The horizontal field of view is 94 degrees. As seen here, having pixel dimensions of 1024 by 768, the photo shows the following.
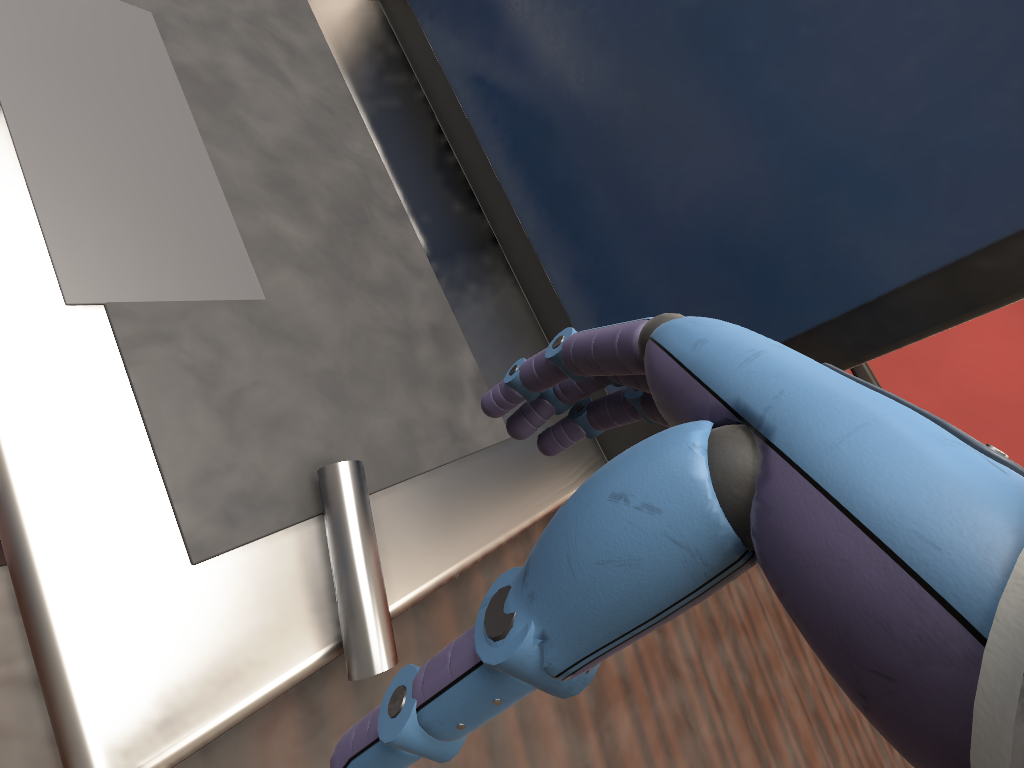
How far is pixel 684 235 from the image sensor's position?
0.454 m

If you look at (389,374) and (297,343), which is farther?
(389,374)

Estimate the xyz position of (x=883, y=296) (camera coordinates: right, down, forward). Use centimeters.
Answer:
(29.0, -6.8, 37.2)

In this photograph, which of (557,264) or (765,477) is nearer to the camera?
(765,477)

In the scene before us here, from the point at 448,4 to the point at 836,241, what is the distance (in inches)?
20.54

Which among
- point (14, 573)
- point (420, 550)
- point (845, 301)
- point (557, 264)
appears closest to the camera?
point (14, 573)

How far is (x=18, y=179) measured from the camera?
0.884 ft

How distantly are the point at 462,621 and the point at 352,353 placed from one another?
0.223 m

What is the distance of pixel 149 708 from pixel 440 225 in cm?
45.8

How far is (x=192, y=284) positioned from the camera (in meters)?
0.308

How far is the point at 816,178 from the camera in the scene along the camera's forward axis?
1.263 feet

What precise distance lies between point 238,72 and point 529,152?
0.288 meters

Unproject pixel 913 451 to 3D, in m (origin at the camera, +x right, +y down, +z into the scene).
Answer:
(0.054, 0.009, 0.064)

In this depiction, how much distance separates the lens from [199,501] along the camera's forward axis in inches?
10.21

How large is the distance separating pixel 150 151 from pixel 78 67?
6.7 cm

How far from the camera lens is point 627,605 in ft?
0.279

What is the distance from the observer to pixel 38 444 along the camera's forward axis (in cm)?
22.7

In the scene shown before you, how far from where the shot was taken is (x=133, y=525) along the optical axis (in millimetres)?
238

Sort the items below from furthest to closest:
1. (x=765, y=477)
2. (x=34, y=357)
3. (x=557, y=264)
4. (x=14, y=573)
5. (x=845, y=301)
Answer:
(x=557, y=264) → (x=845, y=301) → (x=34, y=357) → (x=14, y=573) → (x=765, y=477)

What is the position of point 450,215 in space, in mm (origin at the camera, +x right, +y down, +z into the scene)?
(-71, -195, 552)

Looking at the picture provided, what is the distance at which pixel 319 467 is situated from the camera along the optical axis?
1.027 feet

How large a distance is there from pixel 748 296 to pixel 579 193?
0.206 metres
